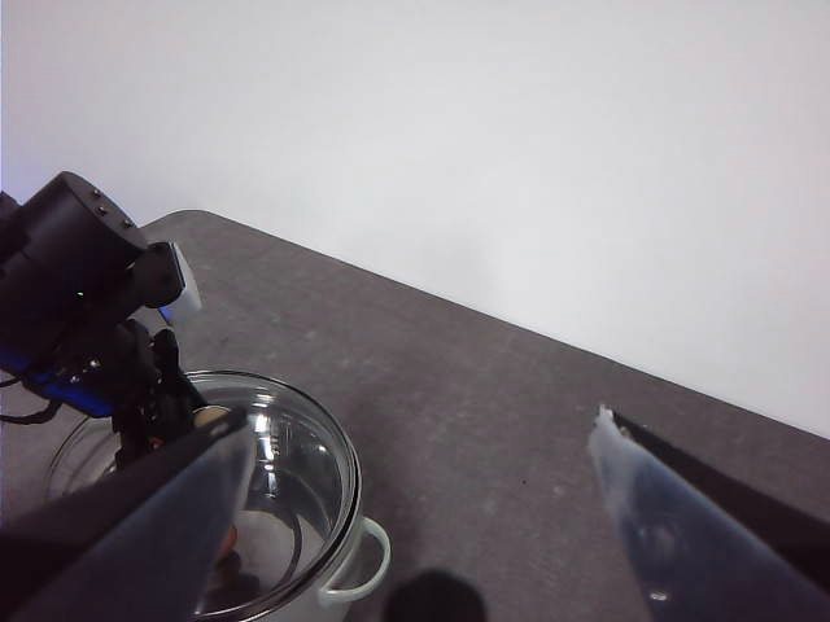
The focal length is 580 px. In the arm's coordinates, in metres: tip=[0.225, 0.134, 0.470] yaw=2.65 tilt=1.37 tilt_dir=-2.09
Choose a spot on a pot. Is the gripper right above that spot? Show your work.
Pot: at (344, 551)
Spot straight below the gripper: below the picture
Offset right in the picture ≈ -0.014 m
Offset up in the picture ≈ 0.183 m
Picture right, in the arm's axes = (cos(yaw), sin(yaw)) = (cos(2.65), sin(2.65)) = (-0.882, 0.472)
Picture up, in the arm's axes = (-sin(yaw), cos(yaw)) = (-0.472, -0.882)
Move = offset right * picture right + offset up * picture up = -0.014 * (-0.882, 0.472) + 0.183 * (-0.472, -0.882) = (-0.074, -0.168) m
Target = tip + move = (0.225, 0.134) + (-0.074, -0.168) = (0.151, -0.034) m
Distance to move = sqrt((-0.074)^2 + (-0.168)^2) = 0.184 m
Lined up (within 0.02 m)? 0.184 >= 0.02, so no
